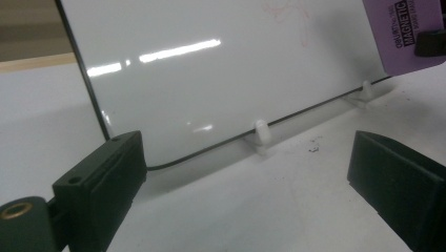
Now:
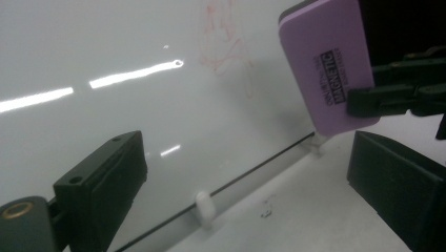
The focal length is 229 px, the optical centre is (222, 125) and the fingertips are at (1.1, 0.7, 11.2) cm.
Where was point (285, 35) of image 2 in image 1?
out of view
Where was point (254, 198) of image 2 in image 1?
[302, 137]
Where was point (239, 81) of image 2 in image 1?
[296, 29]
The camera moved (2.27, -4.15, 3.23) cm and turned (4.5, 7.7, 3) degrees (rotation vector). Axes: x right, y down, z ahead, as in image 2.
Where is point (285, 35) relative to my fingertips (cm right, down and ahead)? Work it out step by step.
In image 1: out of view, so can't triangulate
Depth by eye ≈ 15.4 cm
Right of the camera = (x - centre x) · depth / focal length = (285 - 222) · 15.4 / 229 = 4.2 cm
Down from the camera = (y - centre y) · depth / focal length = (35 - 125) · 15.4 / 229 = -6.1 cm
From the fingertips = (right, down, depth) - fingertips = (4.2, -6.1, 15.4) - (1.1, 0.7, 11.2) = (3.1, -6.8, 4.2) cm
Between the fingers? no
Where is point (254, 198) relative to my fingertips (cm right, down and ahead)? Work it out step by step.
In image 1: (302, 137)
Lens distortion: small
With the camera's turn undone = (302, 137) rotated by (-4.5, -7.7, -3) degrees = (270, 151)
Disparity in y = 151 - 198 = -47 px
Pixels from centre = 151 - 125 = 26 px
Depth = (focal length · move down - pixels from centre · move ahead) / disparity = (229 · (-4.15) - 26 · 3.23) / (-47) = (-950.35 - 83.98) / (-47) = -1034.33 / (-47) = 22.0 cm
Right of the camera = (x - centre x) · depth / focal length = (254 - 222) · 22.0 / 229 = 3.1 cm
Down from the camera = (y - centre y) · depth / focal length = (198 - 125) · 22.0 / 229 = 7.0 cm
From the fingertips = (right, down, depth) - fingertips = (3.1, 7.0, 22.0) - (1.1, 0.7, 11.2) = (2.0, 6.3, 10.8) cm
Between the fingers? no
